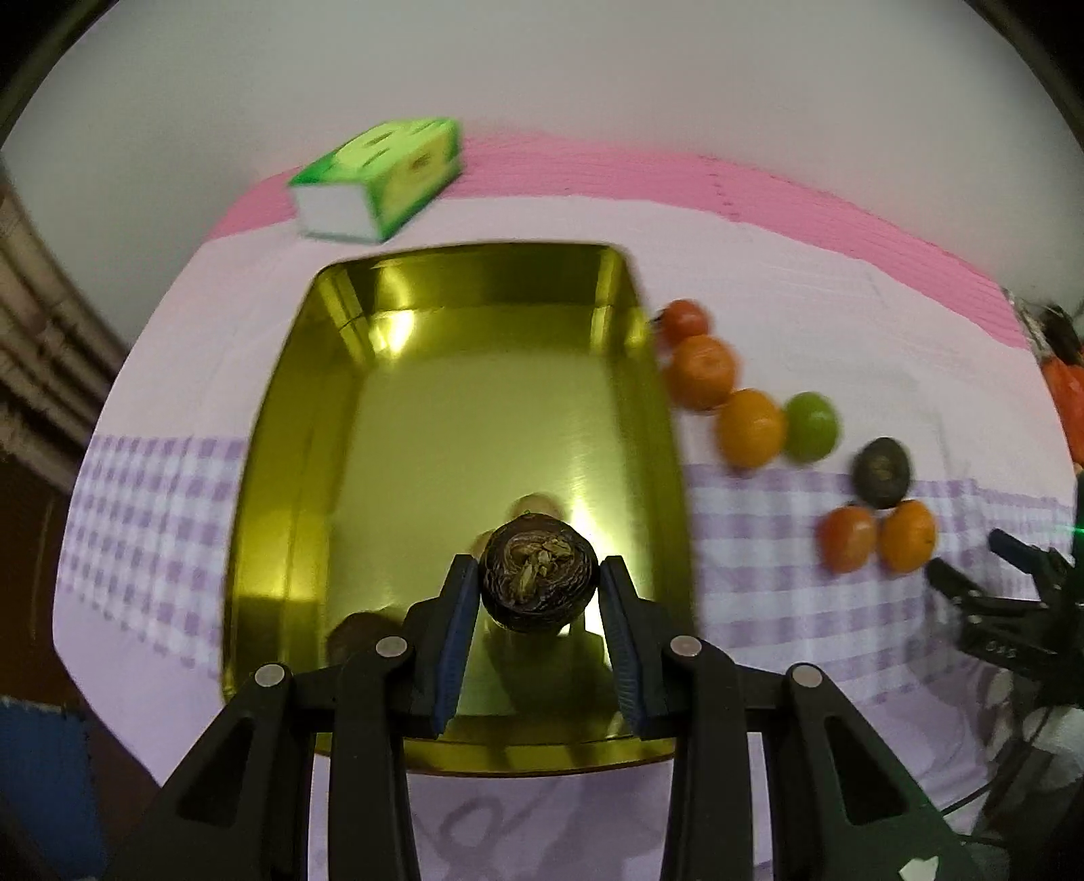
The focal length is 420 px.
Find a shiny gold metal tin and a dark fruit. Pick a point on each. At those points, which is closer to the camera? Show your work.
Shiny gold metal tin: at (438, 387), depth ≈ 21.5 cm
Dark fruit: at (540, 570), depth ≈ 11.4 cm
Depths: 11.4 < 21.5
Answer: dark fruit
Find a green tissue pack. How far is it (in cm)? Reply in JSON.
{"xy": [370, 185], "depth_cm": 23.2}
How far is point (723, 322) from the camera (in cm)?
24.3
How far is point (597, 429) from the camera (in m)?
0.205
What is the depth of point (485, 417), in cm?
20.7
